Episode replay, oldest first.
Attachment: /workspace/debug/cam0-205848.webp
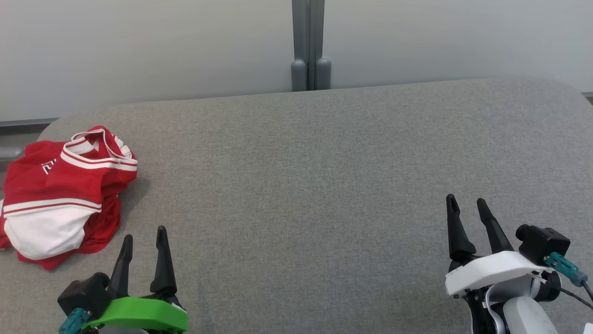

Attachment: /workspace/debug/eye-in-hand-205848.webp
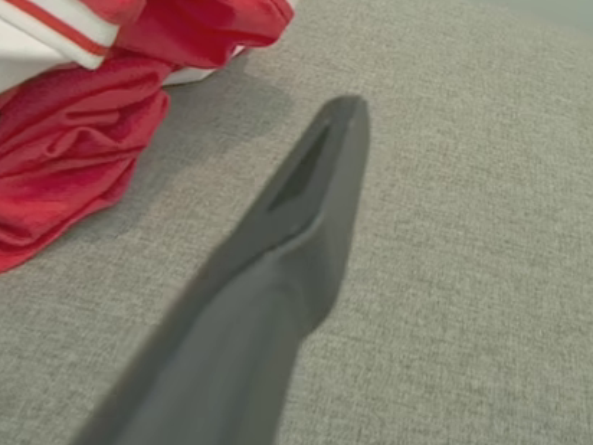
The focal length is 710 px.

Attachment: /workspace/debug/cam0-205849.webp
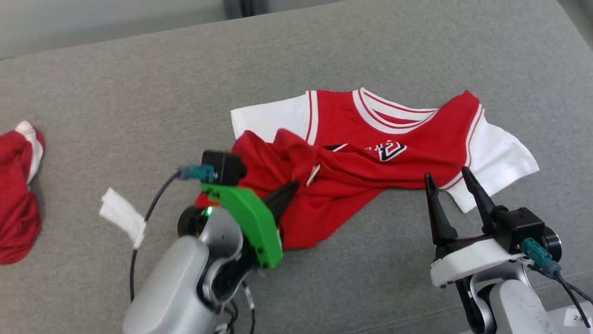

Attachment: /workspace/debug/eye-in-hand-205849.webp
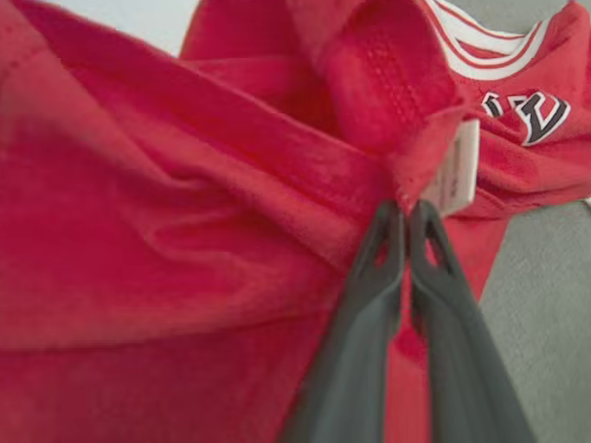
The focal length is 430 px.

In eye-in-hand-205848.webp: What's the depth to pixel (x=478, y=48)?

About 38.3 centimeters from the camera.

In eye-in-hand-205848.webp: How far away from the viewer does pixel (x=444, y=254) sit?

I'd estimate 26.8 centimeters.

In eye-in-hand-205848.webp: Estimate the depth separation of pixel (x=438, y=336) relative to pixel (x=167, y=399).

Pixel (x=438, y=336) is farther by 17.4 centimeters.

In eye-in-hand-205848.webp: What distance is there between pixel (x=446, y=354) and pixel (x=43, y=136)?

Somewhere around 14.6 centimeters.

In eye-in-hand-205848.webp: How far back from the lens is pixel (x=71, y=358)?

The depth is 23.3 centimeters.

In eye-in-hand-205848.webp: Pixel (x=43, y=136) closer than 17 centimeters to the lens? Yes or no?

No.

